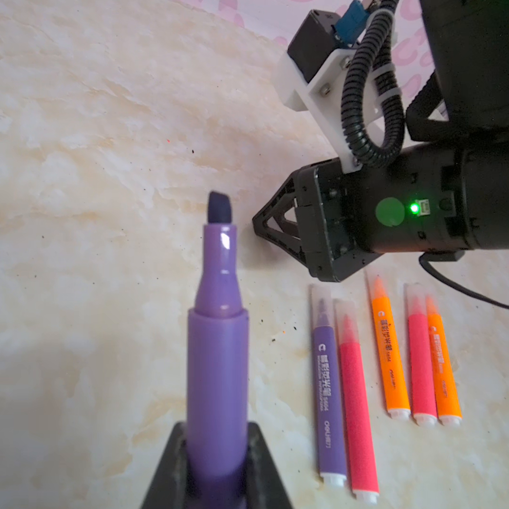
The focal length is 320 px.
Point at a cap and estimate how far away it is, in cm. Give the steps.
Location: (347, 329)
Edge pixels: (344, 300), (348, 342)
Size in the image = √((348 − 344)² + (342 − 300)²) = 42 px
Real size ≈ 3.7 cm
Depth = focal length × real size / size in the image = 320 × 3.7 / 42 = 28.2 cm
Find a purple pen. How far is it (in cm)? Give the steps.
Location: (217, 317)
Edge pixels: (187, 367), (247, 368)
Size in the image = √((247 − 187)² + (368 − 367)²) = 60 px
Real size ≈ 1.3 cm
Depth = focal length × real size / size in the image = 320 × 1.3 / 60 = 6.9 cm
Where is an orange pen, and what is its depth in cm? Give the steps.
Location: (445, 386)
Edge pixels: (426, 300), (452, 425)
Size in the image = √((452 − 426)² + (425 − 300)²) = 128 px
Real size ≈ 11.1 cm
Depth = focal length × real size / size in the image = 320 × 11.1 / 128 = 27.8 cm
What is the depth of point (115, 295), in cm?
20.3
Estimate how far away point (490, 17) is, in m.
0.108
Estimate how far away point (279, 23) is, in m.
0.540
